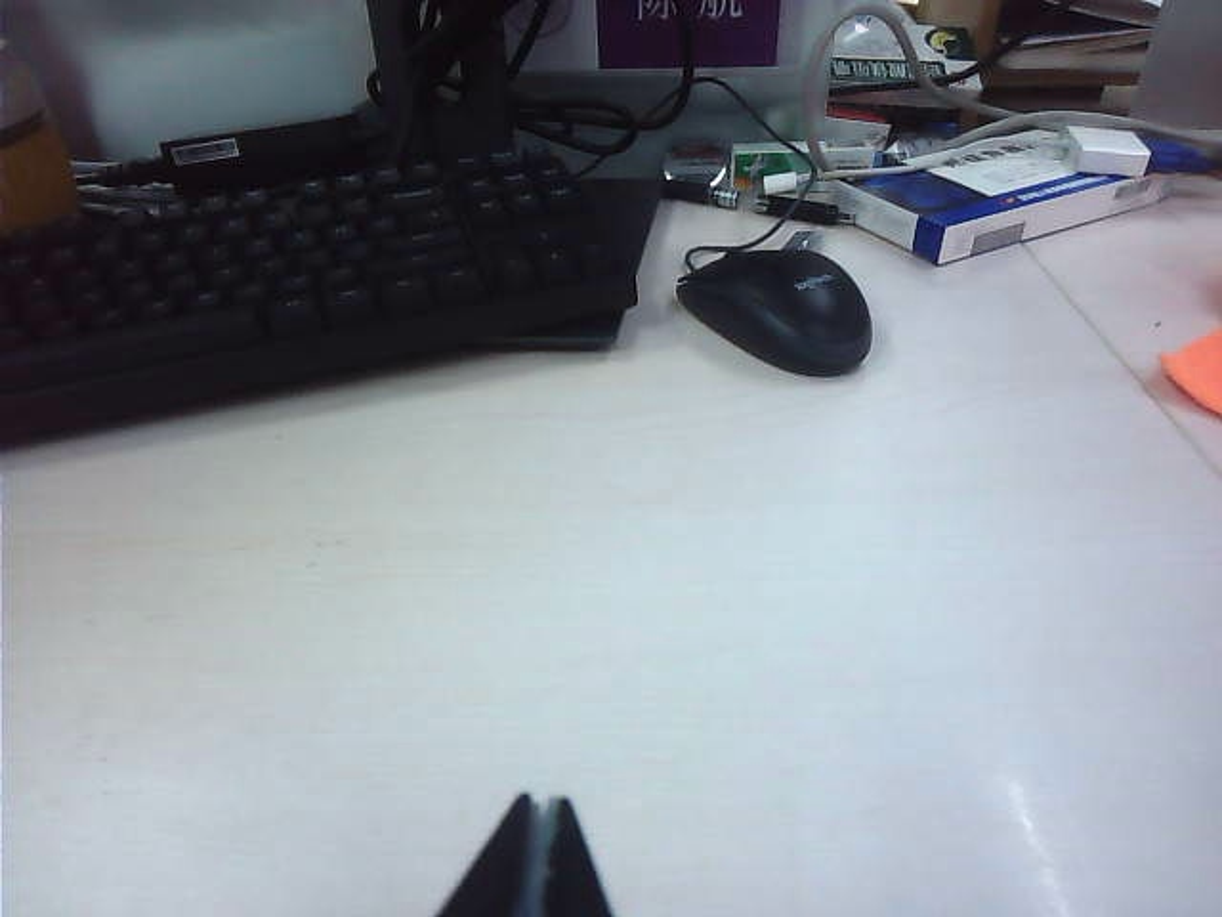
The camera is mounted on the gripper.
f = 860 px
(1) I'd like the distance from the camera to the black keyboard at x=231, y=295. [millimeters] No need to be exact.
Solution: 383 millimetres
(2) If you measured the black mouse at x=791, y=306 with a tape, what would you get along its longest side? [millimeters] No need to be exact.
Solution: 85 millimetres
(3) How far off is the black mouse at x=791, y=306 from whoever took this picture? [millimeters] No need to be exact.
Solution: 388 millimetres
